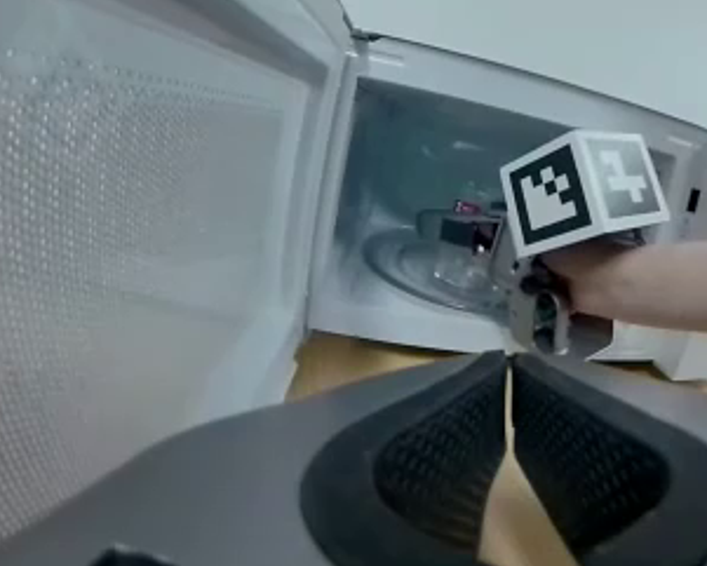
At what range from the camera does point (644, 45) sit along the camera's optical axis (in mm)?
795

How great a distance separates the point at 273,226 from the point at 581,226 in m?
0.178

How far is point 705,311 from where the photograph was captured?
14.3cm

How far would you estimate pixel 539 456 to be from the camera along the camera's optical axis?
9.2 cm

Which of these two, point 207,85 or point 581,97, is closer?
point 207,85

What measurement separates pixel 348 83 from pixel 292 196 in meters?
0.093

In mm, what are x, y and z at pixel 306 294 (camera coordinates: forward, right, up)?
(302, -37, -9)

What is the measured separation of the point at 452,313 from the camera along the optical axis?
30.6cm

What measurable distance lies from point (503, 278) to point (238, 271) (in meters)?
0.162

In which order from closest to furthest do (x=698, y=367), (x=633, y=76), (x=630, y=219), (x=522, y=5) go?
(x=630, y=219), (x=698, y=367), (x=522, y=5), (x=633, y=76)

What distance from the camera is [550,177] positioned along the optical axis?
0.178m

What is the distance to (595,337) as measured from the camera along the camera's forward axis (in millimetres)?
229

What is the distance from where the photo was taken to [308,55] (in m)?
0.156

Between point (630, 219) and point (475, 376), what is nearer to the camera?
point (475, 376)

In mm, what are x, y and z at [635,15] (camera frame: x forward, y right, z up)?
(743, 949, 949)

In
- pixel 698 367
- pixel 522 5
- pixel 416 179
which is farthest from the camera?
pixel 522 5

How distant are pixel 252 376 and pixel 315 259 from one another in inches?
4.45

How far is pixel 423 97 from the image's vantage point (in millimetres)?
250

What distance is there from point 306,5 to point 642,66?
1424 millimetres

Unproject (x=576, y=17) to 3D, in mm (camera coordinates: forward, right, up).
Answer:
(760, 656, 843)

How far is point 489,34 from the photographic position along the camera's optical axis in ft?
2.596

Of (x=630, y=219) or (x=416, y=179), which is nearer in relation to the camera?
(x=630, y=219)

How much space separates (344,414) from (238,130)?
0.114m
